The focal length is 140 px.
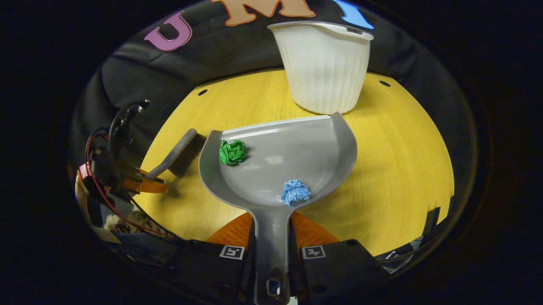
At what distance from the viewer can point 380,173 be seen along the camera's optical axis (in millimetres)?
142

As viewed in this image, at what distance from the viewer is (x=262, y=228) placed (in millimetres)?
102

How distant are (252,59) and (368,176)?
51.8 centimetres

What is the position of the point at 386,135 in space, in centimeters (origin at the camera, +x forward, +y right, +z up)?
(17.1, 19.9, 4.1)

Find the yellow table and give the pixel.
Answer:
(403, 170)

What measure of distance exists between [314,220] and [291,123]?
153 mm

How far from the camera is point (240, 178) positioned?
0.570 ft

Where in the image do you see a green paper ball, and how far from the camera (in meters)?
(232, 152), 0.187 meters

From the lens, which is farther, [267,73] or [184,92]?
[184,92]

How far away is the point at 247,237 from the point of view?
0.286 ft

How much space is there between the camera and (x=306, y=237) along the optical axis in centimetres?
8.5

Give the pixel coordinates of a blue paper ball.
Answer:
(295, 192)

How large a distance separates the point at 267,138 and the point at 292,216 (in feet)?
0.420

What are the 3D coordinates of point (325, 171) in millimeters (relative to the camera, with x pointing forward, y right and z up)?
(157, 65, -22)

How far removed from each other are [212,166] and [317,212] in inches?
5.89

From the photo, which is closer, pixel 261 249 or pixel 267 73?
pixel 261 249

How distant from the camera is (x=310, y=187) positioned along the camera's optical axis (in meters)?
0.151

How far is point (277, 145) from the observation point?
190 millimetres

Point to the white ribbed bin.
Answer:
(323, 67)

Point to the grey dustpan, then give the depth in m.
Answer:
[292, 161], 0.174 m

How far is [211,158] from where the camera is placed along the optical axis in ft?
0.579

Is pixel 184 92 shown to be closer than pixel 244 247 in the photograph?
No

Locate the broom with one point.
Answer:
[180, 153]
